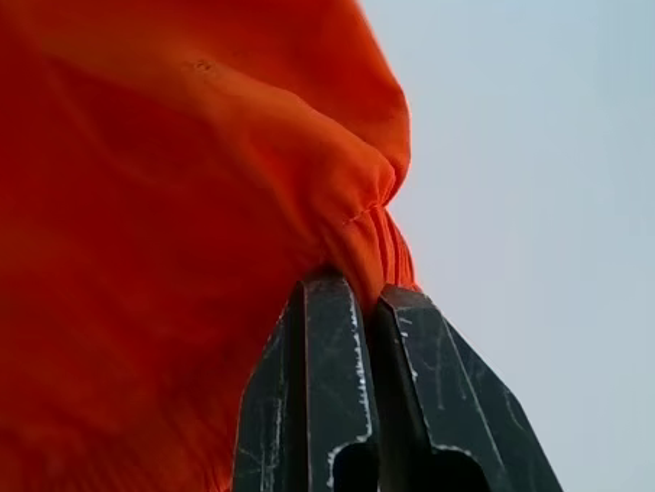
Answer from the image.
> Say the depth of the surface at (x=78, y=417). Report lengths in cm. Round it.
Roughly 11 cm.
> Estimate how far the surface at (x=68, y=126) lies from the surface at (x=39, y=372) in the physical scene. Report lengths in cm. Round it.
Straight line: 5 cm.
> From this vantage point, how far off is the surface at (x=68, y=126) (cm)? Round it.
Close to 11 cm.
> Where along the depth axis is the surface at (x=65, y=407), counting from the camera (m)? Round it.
Approximately 0.11 m.
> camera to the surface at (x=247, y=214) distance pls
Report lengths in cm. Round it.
It's about 10 cm away.
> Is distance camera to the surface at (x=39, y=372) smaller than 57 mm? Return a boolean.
false
